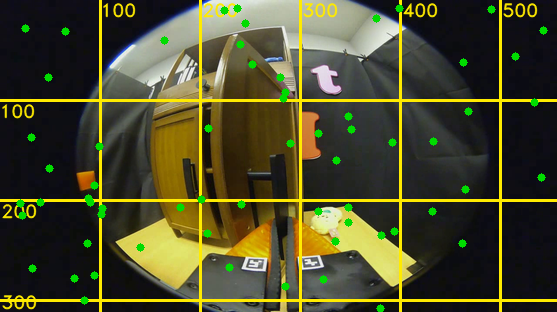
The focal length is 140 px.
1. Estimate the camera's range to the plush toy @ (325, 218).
roughly 22.4 inches
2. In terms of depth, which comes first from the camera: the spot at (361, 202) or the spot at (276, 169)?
the spot at (276, 169)
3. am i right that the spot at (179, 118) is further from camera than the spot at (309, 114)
no
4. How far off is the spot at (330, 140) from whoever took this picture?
roughly 33.8 inches
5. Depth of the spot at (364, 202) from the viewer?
roughly 32.9 inches
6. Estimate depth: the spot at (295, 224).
roughly 4.9 inches
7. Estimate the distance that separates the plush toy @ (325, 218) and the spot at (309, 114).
roughly 27.9 inches
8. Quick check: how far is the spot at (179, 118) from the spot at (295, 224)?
roughly 19.8 inches
